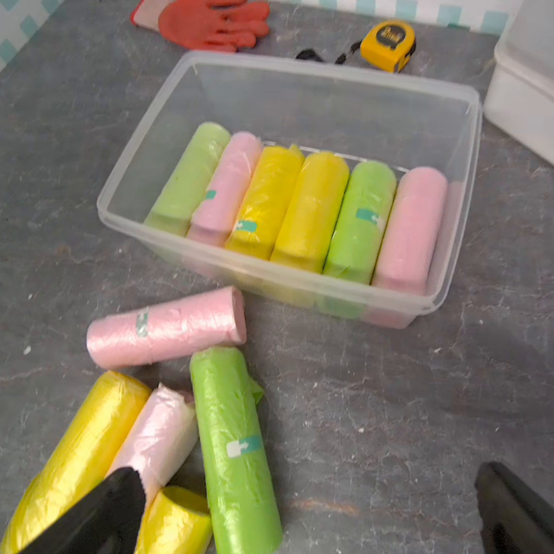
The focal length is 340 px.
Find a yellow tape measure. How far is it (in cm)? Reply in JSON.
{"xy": [387, 45], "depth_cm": 42.7}
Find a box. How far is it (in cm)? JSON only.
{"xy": [407, 103], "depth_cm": 32.3}
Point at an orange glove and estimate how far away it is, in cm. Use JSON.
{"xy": [198, 24], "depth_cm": 50.3}
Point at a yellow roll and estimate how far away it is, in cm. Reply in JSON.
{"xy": [79, 465], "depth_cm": 27.1}
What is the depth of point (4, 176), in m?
0.458
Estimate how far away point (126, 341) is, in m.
0.301
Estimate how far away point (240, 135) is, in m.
0.361
